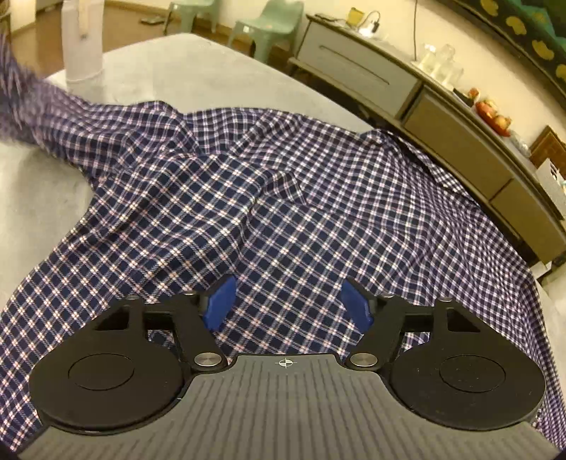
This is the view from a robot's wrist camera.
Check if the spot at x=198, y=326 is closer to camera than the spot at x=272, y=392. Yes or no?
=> no
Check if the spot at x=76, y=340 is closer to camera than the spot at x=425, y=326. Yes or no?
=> yes
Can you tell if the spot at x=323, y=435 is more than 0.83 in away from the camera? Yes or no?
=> yes
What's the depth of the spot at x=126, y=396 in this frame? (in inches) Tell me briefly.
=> About 1.7 in from the camera.
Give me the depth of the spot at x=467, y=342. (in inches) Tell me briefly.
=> Maybe 2.4 in.
